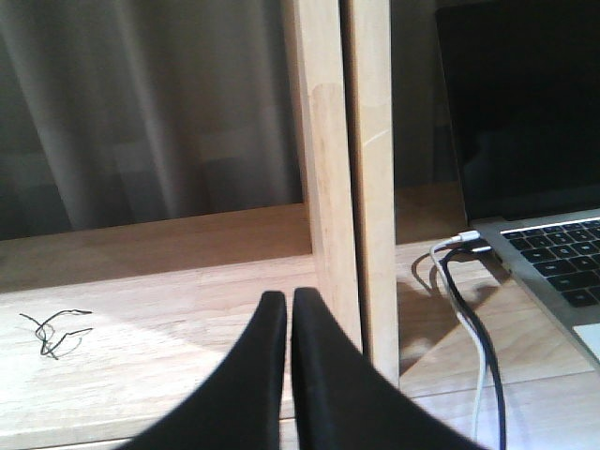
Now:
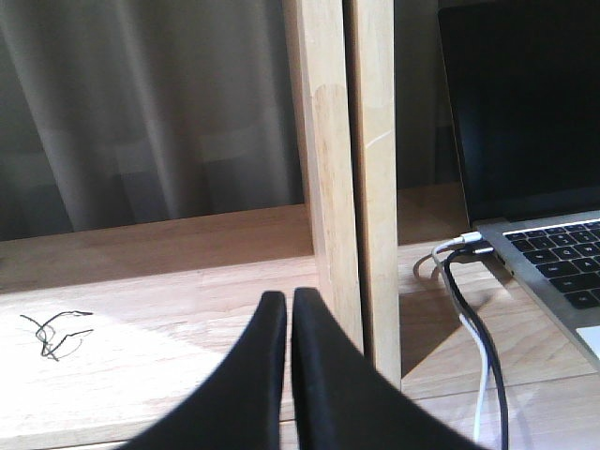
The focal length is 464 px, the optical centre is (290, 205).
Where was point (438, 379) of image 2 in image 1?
[436, 377]
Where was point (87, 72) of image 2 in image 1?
[86, 72]
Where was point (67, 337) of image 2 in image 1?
[67, 335]
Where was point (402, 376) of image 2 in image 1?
[400, 374]
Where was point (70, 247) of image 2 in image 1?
[69, 246]
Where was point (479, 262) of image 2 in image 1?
[477, 261]
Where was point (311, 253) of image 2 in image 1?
[310, 252]
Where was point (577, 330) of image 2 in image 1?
[575, 328]
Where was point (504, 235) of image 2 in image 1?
[502, 234]
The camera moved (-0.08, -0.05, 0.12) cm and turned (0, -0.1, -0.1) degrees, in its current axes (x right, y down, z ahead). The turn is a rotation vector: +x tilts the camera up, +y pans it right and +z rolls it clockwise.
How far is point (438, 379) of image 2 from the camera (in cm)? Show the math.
Same point in image 1: (436, 377)
Lens distortion: small
Corrected for the turn = (436, 377) rotated by (0, 0.1, 0.1) degrees = (437, 377)
Parallax in y = 377 - 379 = -2 px, too small to triangulate
Depth ≈ 31.2 cm
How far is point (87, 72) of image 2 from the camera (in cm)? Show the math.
Same point in image 1: (86, 72)
Lens distortion: small
Corrected for the turn = (86, 72) rotated by (0, 0.1, 0.1) degrees = (87, 72)
Parallax in x = 87 - 87 = 0 px, too small to triangulate
Depth ≈ 56.9 cm
